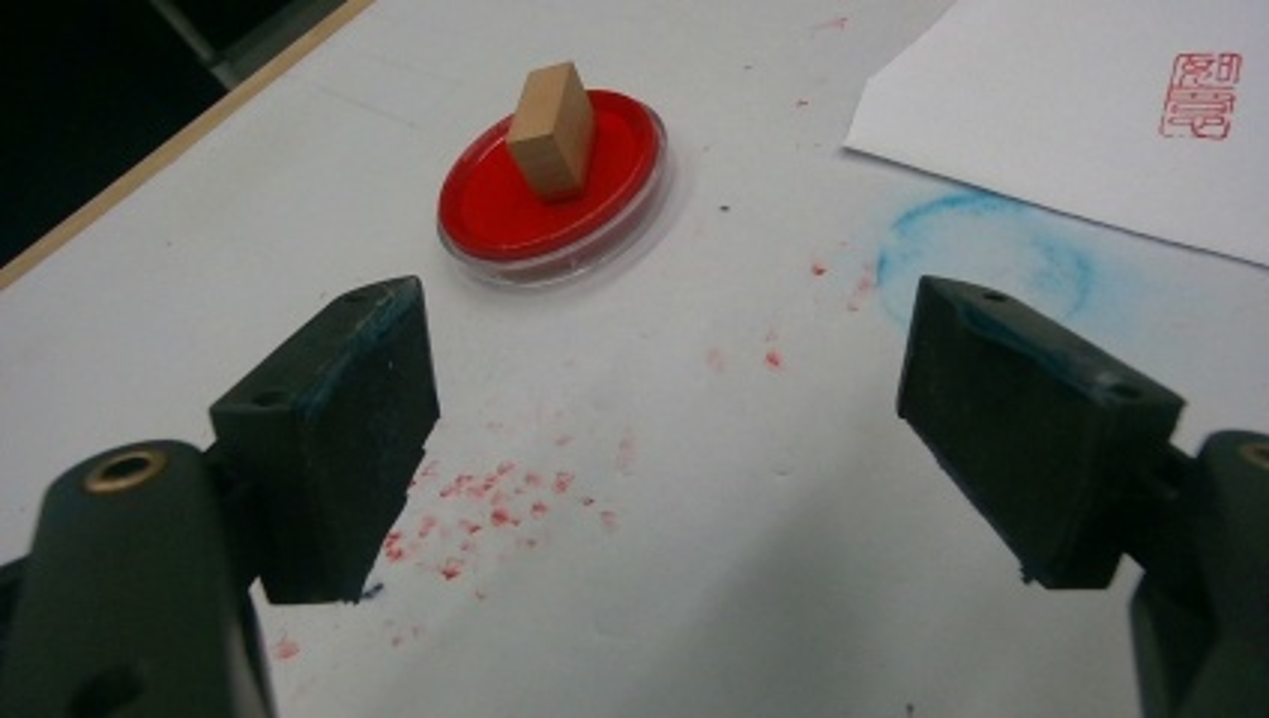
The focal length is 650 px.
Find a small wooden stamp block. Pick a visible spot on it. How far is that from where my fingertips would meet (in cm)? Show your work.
Where the fingertips would meet: pixel (663, 331), depth ≈ 10.8 cm
Small wooden stamp block: pixel (549, 130), depth ≈ 17.8 cm
Ahead = object depth - fingertip depth = 17.8 - 10.8 = 7.0 cm
Right of the fingertips ≈ -2.8 cm
Down from the fingertips ≈ -5.8 cm
Straight-line distance = √(ahead² + right² + down²) = √(7.0² + (-2.8)² + (-5.8)²) = 9.5 cm
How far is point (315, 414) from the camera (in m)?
0.07
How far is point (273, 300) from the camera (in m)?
0.24
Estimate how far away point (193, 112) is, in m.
1.42
